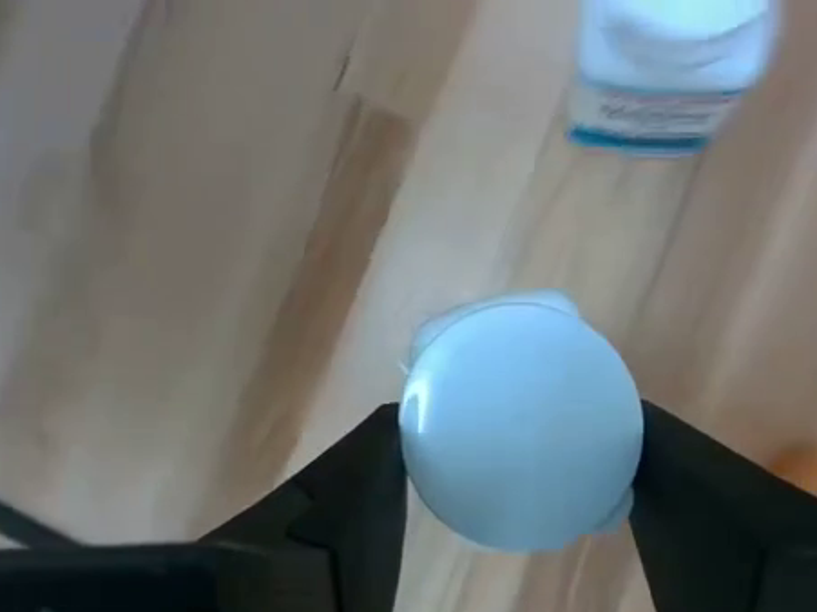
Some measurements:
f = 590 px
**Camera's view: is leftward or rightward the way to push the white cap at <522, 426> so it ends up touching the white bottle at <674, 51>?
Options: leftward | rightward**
rightward

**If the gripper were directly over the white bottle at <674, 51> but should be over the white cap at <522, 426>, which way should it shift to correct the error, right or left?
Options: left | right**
left

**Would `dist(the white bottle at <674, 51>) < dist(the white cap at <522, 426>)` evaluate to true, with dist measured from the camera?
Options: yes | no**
no

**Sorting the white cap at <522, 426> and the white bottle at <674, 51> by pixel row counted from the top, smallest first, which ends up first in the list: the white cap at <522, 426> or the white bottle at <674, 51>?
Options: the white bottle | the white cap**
the white bottle

